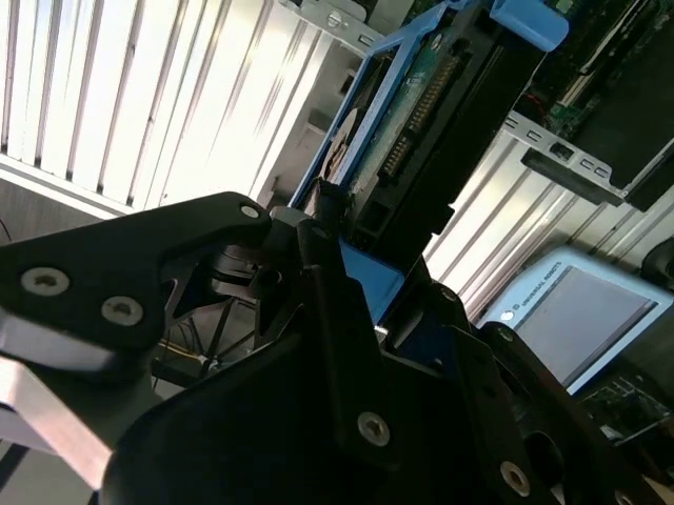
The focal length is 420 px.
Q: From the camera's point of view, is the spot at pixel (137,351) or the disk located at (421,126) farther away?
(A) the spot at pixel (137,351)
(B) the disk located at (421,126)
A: B
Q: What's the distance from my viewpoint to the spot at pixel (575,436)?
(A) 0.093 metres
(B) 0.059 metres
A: A
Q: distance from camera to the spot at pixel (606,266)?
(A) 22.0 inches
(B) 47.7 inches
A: A
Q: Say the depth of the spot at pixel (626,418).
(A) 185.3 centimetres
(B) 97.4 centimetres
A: A
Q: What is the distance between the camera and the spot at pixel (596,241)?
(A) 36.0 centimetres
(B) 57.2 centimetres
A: B
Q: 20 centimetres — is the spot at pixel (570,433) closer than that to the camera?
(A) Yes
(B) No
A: A
